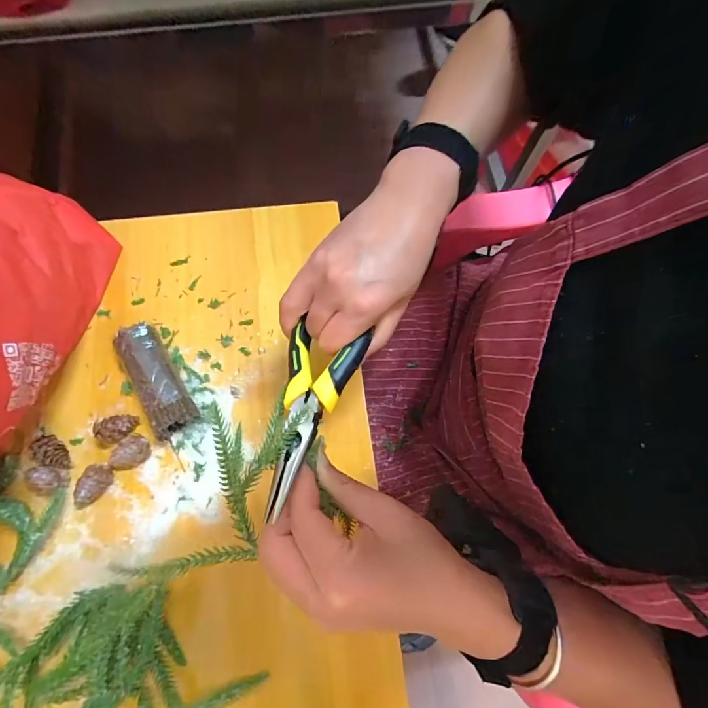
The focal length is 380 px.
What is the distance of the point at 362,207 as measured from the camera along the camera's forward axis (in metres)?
0.25

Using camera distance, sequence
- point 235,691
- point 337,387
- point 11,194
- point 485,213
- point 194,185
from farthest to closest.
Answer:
1. point 194,185
2. point 485,213
3. point 11,194
4. point 235,691
5. point 337,387

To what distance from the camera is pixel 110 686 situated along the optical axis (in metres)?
0.25

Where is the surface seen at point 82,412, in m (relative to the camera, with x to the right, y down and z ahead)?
(-0.252, 0.054, 0.357)

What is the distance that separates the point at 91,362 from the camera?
0.37m

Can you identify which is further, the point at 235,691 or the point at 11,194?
the point at 11,194

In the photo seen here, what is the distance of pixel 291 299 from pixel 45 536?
0.30 meters

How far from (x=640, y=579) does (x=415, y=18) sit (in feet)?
2.03

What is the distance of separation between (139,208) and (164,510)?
0.60 metres

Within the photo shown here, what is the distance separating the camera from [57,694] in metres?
0.26

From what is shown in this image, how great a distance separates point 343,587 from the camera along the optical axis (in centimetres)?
17.1

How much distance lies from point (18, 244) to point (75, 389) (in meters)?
0.13

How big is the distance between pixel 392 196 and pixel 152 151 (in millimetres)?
545

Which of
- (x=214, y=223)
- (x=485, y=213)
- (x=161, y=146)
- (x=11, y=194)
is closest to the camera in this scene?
(x=11, y=194)

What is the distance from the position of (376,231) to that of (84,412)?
317mm

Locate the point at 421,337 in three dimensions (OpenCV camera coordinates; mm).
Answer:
(76, -19, 436)

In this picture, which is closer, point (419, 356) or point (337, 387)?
point (337, 387)

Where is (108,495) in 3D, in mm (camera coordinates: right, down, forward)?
(-214, 124, 335)

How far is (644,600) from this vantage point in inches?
7.78

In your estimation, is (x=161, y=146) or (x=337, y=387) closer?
(x=337, y=387)

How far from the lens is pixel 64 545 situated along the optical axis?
0.33 metres

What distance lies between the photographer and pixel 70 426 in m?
0.35

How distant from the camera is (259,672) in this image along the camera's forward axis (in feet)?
0.99
